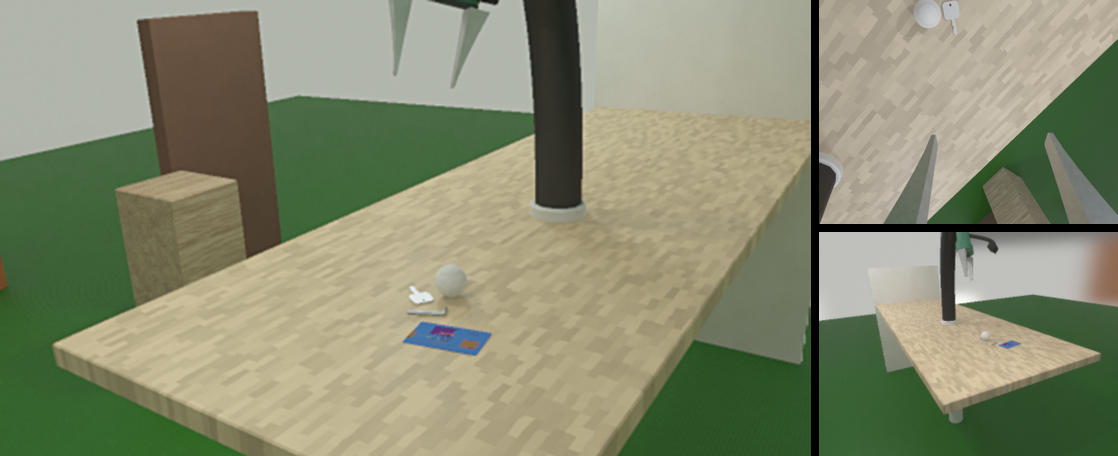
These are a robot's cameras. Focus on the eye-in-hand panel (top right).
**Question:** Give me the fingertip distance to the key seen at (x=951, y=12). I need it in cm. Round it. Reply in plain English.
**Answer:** Straight-line range from the fingertips to the key seen at (x=951, y=12): 26 cm.

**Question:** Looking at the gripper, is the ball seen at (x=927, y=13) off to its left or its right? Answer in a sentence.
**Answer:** With respect to the fingers, the ball seen at (x=927, y=13) is located on the left.

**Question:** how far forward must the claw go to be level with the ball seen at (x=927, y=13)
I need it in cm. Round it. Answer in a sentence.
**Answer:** Moving straight along its axis, the tool tip reaches the level of the ball seen at (x=927, y=13) after 21 cm.

